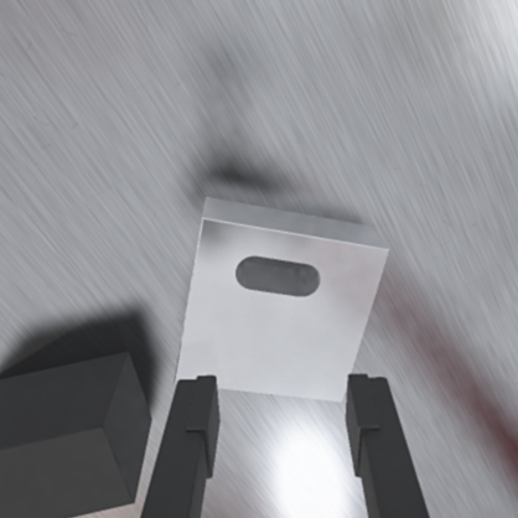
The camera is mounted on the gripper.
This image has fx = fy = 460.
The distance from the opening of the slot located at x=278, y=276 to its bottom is 3.4 cm.
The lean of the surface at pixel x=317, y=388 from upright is 90 deg.
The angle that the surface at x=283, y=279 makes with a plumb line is 0 deg.
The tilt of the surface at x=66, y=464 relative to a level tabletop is 0 deg.
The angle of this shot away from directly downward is 23 deg.
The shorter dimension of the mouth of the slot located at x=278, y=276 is 1.8 cm.
